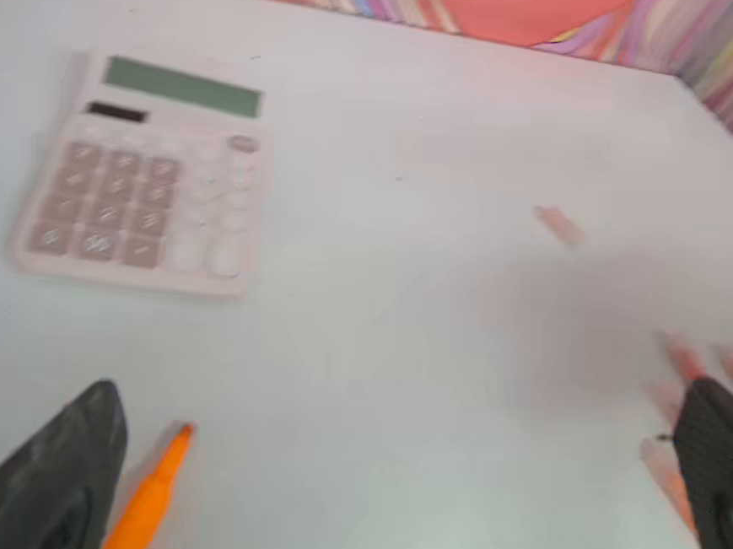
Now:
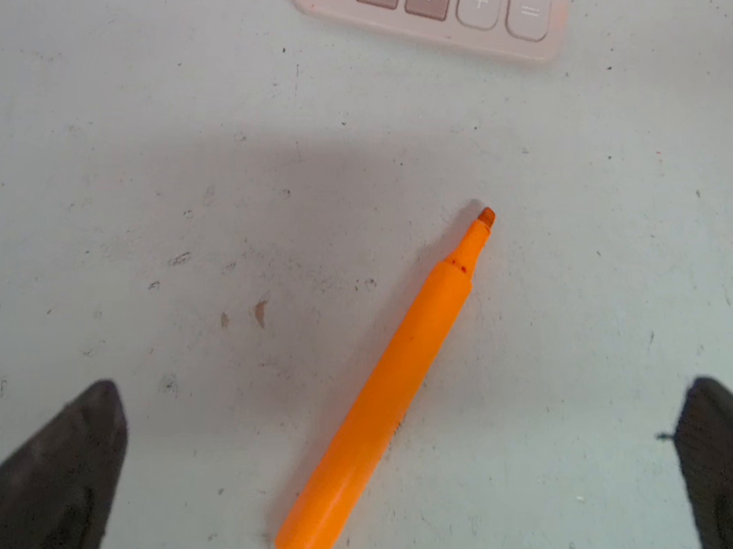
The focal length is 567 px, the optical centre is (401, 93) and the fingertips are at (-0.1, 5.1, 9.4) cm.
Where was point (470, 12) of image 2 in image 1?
[177, 259]
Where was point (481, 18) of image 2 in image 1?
[186, 264]
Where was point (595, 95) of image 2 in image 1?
[278, 317]
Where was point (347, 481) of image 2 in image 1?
out of view
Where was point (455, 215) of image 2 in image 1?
[160, 435]
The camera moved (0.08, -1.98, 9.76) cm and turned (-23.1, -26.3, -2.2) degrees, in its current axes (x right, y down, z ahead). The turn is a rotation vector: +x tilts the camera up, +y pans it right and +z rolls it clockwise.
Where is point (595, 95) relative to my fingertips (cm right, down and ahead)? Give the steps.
Match in image 1: (278, 317)
Lens distortion: small
Corrected for the turn = (278, 317) rotated by (23.1, 26.3, 2.2) degrees = (542, 75)
Shift in x = 542 - 595 = -53 px
Pixels from centre = 542 - 401 = 141 px
Depth = (focal length * move right - pixels from centre * move ahead) / shift = (567 * 0.08 - 141 * 9.76) / (-53) = (45.36 - 1376.16) / (-53) = -1330.8 / (-53) = 25.1 cm
Right of the camera = (x - centre x) * depth / focal length = (595 - 401) * 25.1 / 567 = 8.6 cm
Down from the camera = (y - centre y) * depth / focal length = (95 - 93) * 25.1 / 567 = 0.1 cm
Offset = (right, down, depth) - fingertips = (8.6, 0.1, 25.1) - (-0.1, 5.1, 9.4) = (8.7, -5.0, 15.7) cm
Between the fingers? no
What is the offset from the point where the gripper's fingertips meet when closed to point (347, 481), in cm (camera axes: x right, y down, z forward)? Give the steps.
Match in image 1: out of view, so can't triangulate
Estimated depth: about 17.0 cm
Right of the camera: about -1.6 cm
Down from the camera: about 10.9 cm
Offset = (right, down, depth) - fingertips = (-1.6, 10.9, 17.0) - (-0.1, 5.1, 9.4) = (-1.5, 5.8, 7.6) cm
Between the fingers? no
